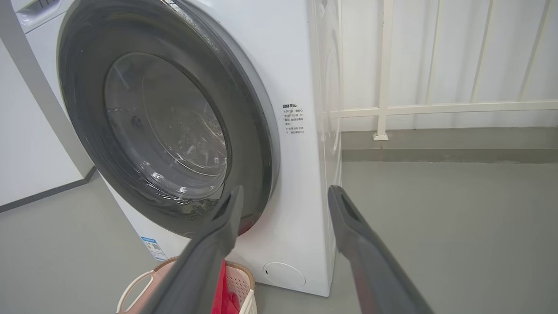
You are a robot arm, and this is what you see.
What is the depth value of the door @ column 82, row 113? around 41.7 centimetres
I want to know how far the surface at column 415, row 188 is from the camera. around 84.4 centimetres
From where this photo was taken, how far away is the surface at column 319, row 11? around 29.0 centimetres
